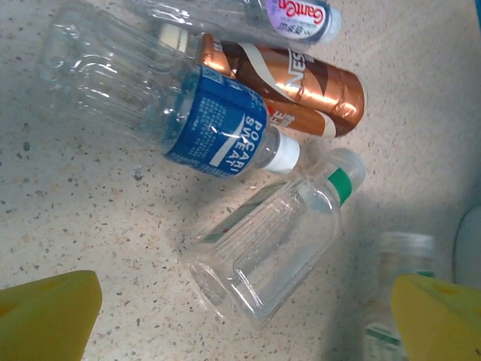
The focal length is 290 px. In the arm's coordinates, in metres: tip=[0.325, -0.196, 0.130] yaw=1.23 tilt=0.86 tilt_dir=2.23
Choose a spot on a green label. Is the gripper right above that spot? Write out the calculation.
Green label: at (267, 191)
Where the gripper would land: (149, 264)
Offset right in the image ≈ 0.069 m
Offset up in the image ≈ 0.050 m
Image right, in the arm's axes = (cos(yaw), sin(yaw)) = (cos(1.23), sin(1.23)) = (0.334, 0.942)
Image up, in the arm's axes = (-sin(yaw), cos(yaw)) = (-0.942, 0.334)
Move = offset right × image right + offset up × image up = 0.069 × (0.334, 0.942) + 0.050 × (-0.942, 0.334) = (-0.024, 0.082) m
New position = tip + move = (0.325, -0.196) + (-0.024, 0.082) = (0.301, -0.114) m
Distance to move = √((-0.024)² + 0.082²) = 0.085 m
Lined up (within 0.02 m)? 0.085 ≥ 0.02, so no
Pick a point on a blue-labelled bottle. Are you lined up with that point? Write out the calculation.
Blue-labelled bottle: at (107, 74)
Where the gripper would land: (149, 264)
Offset right in the image ≈ -0.042 m
Offset up in the image ≈ 0.092 m
Image right, in the arm's axes = (cos(yaw), sin(yaw)) = (cos(1.23), sin(1.23)) = (0.334, 0.942)
Image up, in the arm's axes = (-sin(yaw), cos(yaw)) = (-0.942, 0.334)
Move = offset right × image right + offset up × image up = -0.042 × (0.334, 0.942) + 0.092 × (-0.942, 0.334) = (-0.101, -0.009) m
New position = tip + move = (0.325, -0.196) + (-0.101, -0.009) = (0.224, -0.205) m
Distance to move = √((-0.101)² + (-0.009)²) = 0.101 m
Lined up (within 0.02 m)? 0.101 ≥ 0.02, so no
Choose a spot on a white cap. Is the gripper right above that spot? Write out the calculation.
White cap: at (282, 163)
Where the gripper would land: (149, 264)
Offset right in the image ≈ 0.076 m
Offset up in the image ≈ 0.069 m
Image right, in the arm's axes = (cos(yaw), sin(yaw)) = (cos(1.23), sin(1.23)) = (0.334, 0.942)
Image up, in the arm's axes = (-sin(yaw), cos(yaw)) = (-0.942, 0.334)
Move = offset right × image right + offset up × image up = 0.076 × (0.334, 0.942) + 0.069 × (-0.942, 0.334) = (-0.040, 0.095) m
New position = tip + move = (0.325, -0.196) + (-0.040, 0.095) = (0.285, -0.101) m
Distance to move = √((-0.040)² + 0.095²) = 0.103 m
Lined up (within 0.02 m)? 0.103 ≥ 0.02, so no
